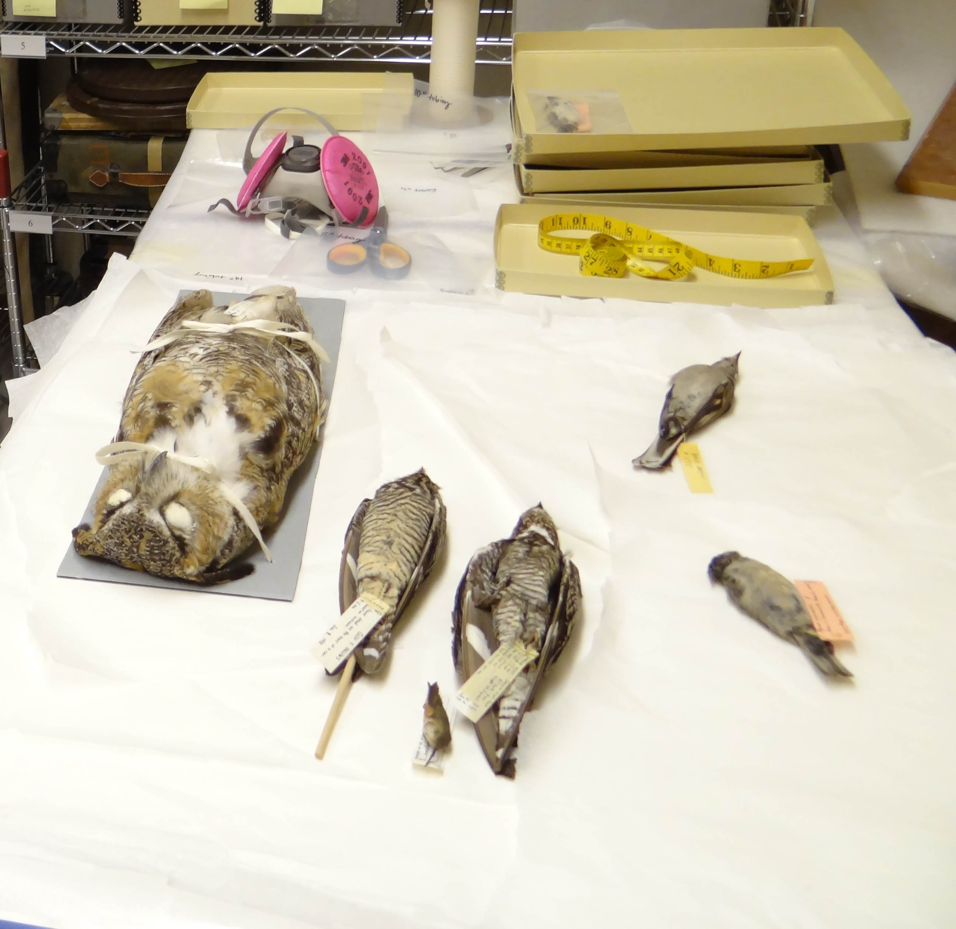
(1) How wide is the gray bird specimen located at [514, 614] where the fingers would close on it?
A) 10 cm B) 42 cm C) 20 cm
Solution: A)
(2) Compute the real length of the cardboard specimen tray located at [699, 90].
A) 98 cm B) 200 cm C) 48 cm D) 410 cm
Solution: C)
(3) What's the distance from my viewpoint to the gray bird specimen located at [514, 614]?
A) 102 cm B) 198 cm C) 53 cm
Solution: A)
